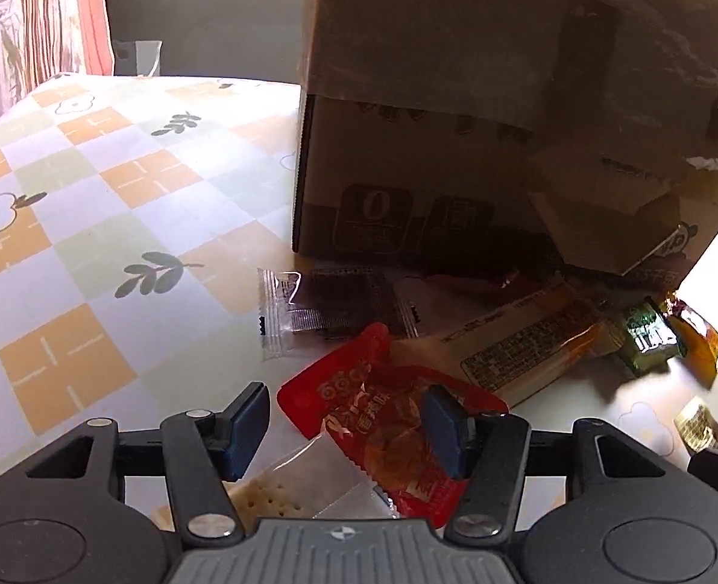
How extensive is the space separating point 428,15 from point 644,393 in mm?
227

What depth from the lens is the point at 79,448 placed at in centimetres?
7.9

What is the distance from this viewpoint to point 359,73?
16.8cm

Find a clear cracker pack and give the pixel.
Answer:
(275, 494)

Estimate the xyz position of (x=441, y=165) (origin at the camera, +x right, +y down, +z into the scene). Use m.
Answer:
(0.039, -0.059, 0.202)

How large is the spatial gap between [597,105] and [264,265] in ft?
0.606

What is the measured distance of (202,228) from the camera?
0.246 meters

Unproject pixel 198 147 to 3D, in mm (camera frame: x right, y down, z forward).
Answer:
(-118, -107, 305)

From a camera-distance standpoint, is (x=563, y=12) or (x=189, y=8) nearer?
(x=563, y=12)

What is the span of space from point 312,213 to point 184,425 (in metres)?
0.147

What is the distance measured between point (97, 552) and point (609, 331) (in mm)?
240

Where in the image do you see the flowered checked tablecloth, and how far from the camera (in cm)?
[52,253], 21.3 cm

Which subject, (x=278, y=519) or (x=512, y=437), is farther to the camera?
(x=512, y=437)

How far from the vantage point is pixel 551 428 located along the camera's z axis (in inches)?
7.73

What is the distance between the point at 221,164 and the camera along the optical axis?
0.294m

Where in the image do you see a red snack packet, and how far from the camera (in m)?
[384,431], 0.167 m

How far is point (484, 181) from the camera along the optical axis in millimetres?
210

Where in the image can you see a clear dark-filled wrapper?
(330, 307)

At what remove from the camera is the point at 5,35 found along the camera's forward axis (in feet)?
1.032

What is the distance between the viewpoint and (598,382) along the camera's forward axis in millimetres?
221

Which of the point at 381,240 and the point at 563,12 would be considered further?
the point at 381,240
